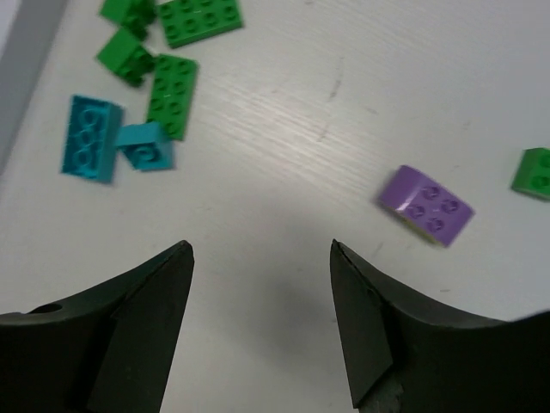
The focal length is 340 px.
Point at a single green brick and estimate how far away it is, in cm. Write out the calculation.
Pixel: (535, 172)
Edge pixels: (530, 149), (530, 195)
Apparent size = 195 − 149 = 46 px
Physical size ≈ 3.5 cm
Distance from the camera = focal length × physical size ÷ apparent size = 340 × 3.5 ÷ 46 = 25.9 cm
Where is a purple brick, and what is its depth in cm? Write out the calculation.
Pixel: (425, 205)
Edge pixels: (389, 180), (461, 230)
Apparent size = √((461 − 389)² + (230 − 180)²) = 88 px
Physical size ≈ 6.0 cm
Distance from the camera = focal length × physical size ÷ apparent size = 340 × 6.0 ÷ 88 = 23.2 cm
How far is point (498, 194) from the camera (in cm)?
26.3
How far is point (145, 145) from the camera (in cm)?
25.6
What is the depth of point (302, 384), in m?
0.287
